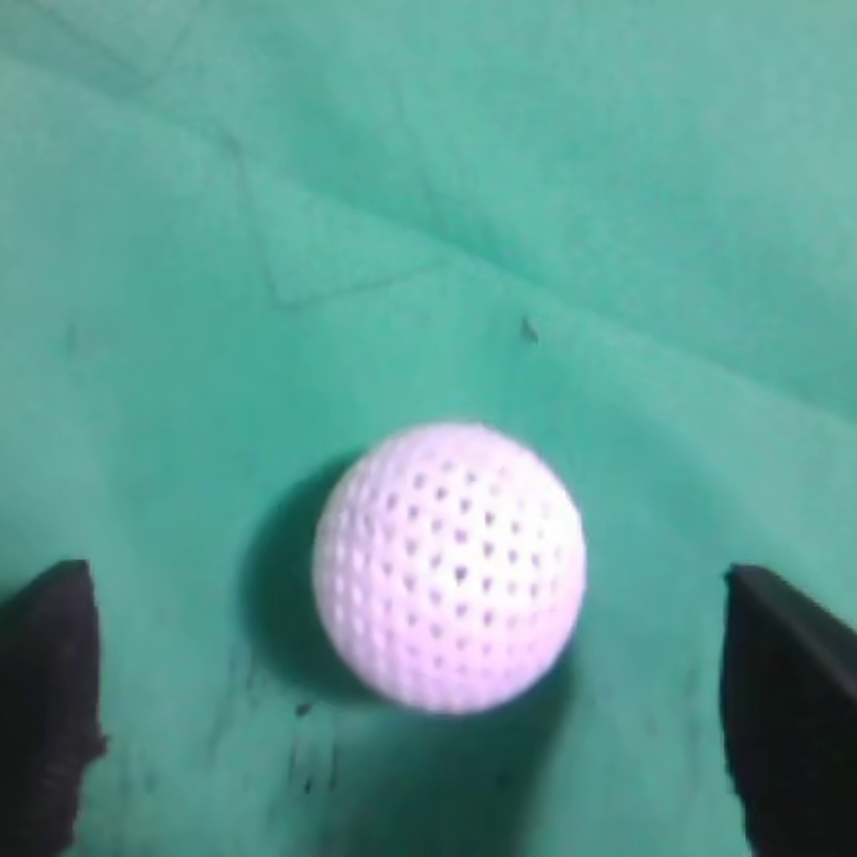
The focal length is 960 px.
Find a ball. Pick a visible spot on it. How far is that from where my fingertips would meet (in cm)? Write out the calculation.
Where the fingertips would meet: at (402, 553), depth ≈ 12.1 cm
Ball: at (452, 566), depth ≈ 13.7 cm
Forward = object depth - fingertip depth = 13.7 - 12.1 = 1.6 cm
Right of the fingertips ≈ 0.7 cm
Down from the fingertips ≈ 0.5 cm
Distance = sqrt(forward^2 + right^2 + down^2) = sqrt(1.6^2 + 0.7^2 + 0.5^2) = 1.8 cm
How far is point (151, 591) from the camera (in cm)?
17.7
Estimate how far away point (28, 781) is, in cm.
9.7
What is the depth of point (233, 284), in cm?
17.7
